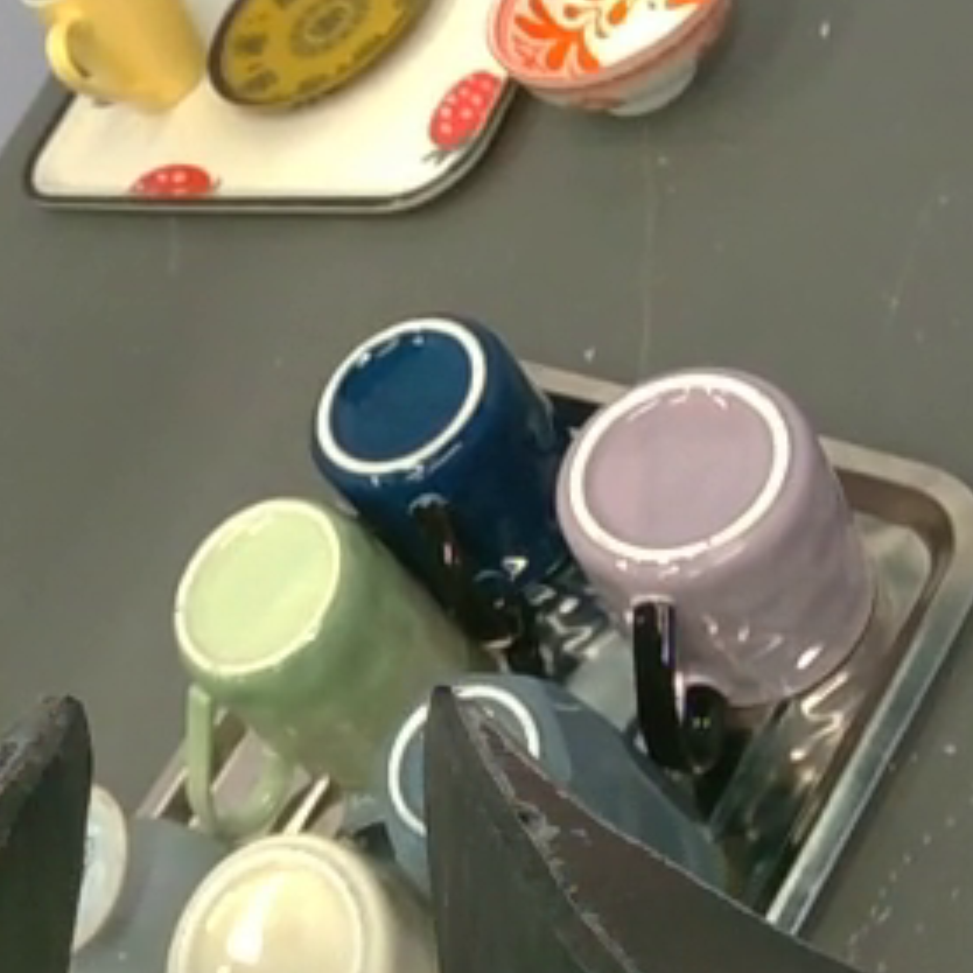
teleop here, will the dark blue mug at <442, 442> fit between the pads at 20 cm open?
Yes.
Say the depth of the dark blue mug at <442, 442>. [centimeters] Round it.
49 cm.
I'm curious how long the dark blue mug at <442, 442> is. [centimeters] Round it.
12 cm.
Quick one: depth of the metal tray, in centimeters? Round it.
45 cm.
